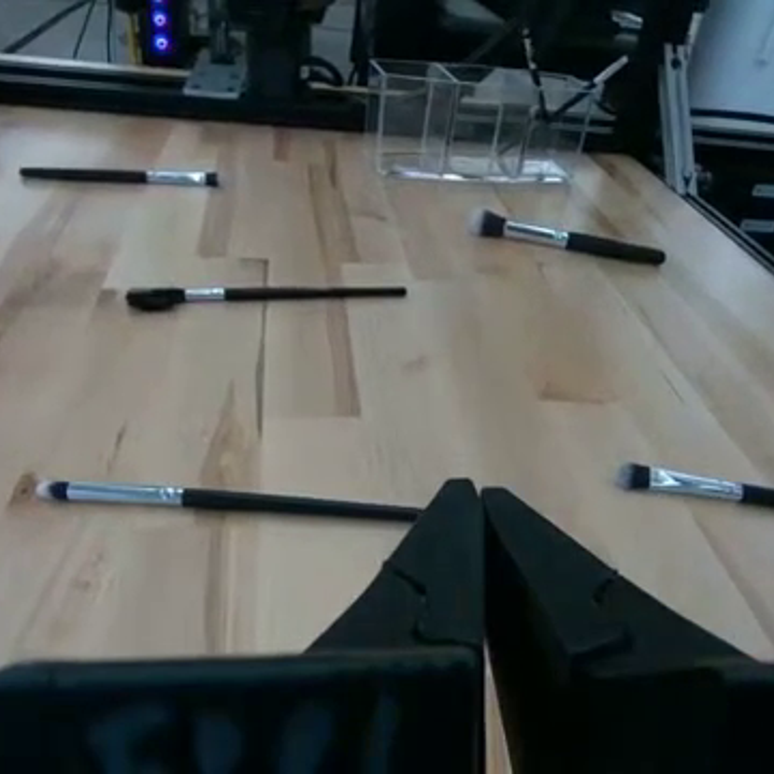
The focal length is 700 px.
Question: In a horizontally mirrored copy of this shot, the brush handle at pixel x=757, y=495 sits on which side of the fluffy grey-tipped brush at pixel x=491, y=226, right or left?
Answer: Left.

Question: In top-left-origin pixel coordinates, would checking whether the y of the fluffy grey-tipped brush at pixel x=491, y=226 is below the y of the brush handle at pixel x=757, y=495 numerically return true?
Answer: Yes.

Question: If the photo is revealed on screen with a downward wipe, which of the brush handle at pixel x=757, y=495 or the fluffy grey-tipped brush at pixel x=491, y=226 shows up first?
Answer: The fluffy grey-tipped brush.

Question: Which side edge of the frame is the brush handle at pixel x=757, y=495 closest to: left or right?
Answer: Right.

